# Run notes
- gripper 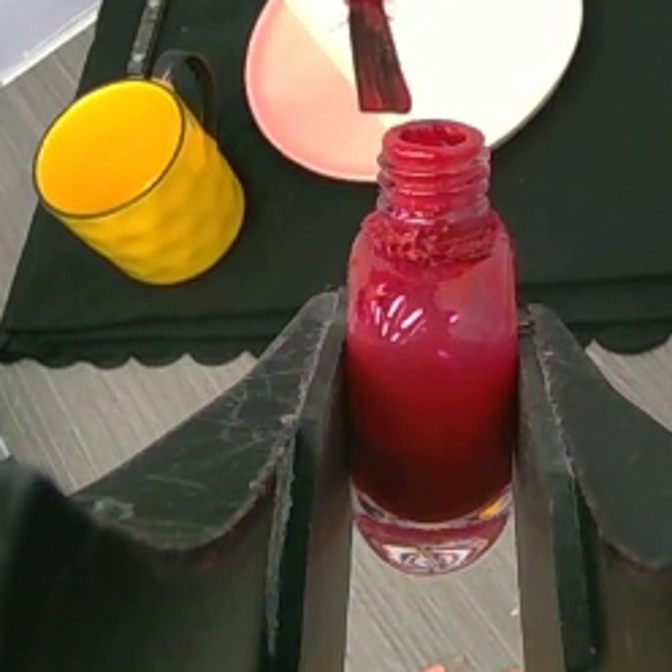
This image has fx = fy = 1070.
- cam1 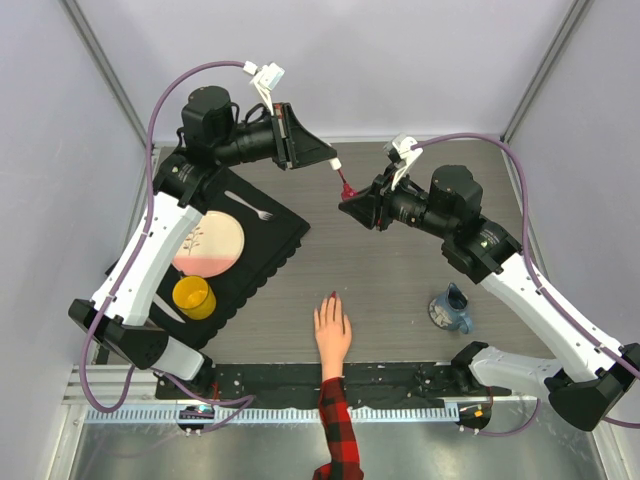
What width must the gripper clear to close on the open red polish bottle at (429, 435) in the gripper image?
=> 0.8 inches
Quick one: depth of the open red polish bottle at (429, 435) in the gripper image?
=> 4.8 inches
